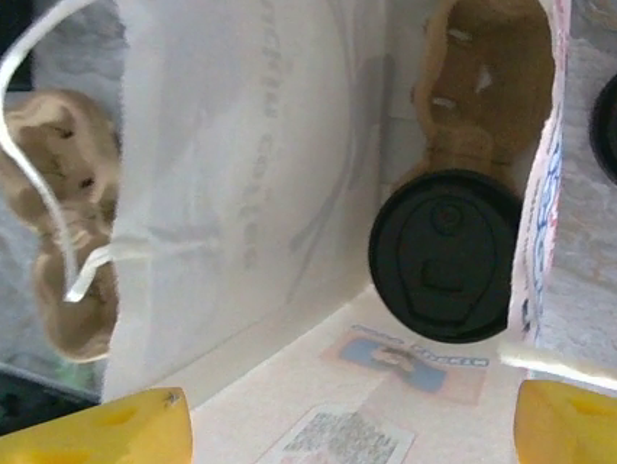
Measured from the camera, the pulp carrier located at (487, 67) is 37 centimeters away.
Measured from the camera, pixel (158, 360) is 18 centimeters away.
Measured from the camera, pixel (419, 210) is 27 centimeters away.
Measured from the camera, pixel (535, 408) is 9 centimeters away.
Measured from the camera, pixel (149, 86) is 15 centimeters away.
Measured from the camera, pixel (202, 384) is 21 centimeters away.
